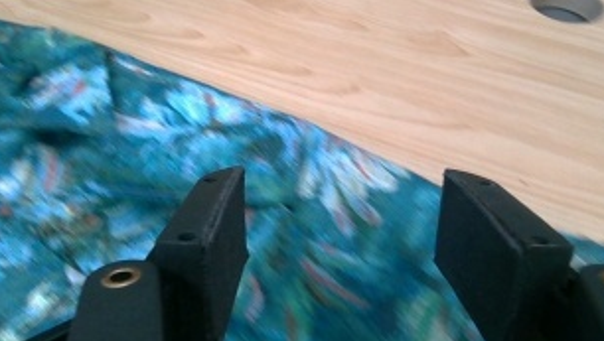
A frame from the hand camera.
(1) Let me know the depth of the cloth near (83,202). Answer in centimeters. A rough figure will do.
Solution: About 20cm from the camera.
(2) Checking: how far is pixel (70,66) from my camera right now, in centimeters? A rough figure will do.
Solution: 25cm.
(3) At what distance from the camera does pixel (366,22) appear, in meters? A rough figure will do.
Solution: Roughly 0.30m from the viewpoint.
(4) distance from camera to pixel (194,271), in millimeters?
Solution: Pixel (194,271) sits about 73mm away.
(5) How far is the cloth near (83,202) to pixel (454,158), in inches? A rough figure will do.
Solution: Best guess: 7in.
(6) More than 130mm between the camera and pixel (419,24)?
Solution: yes
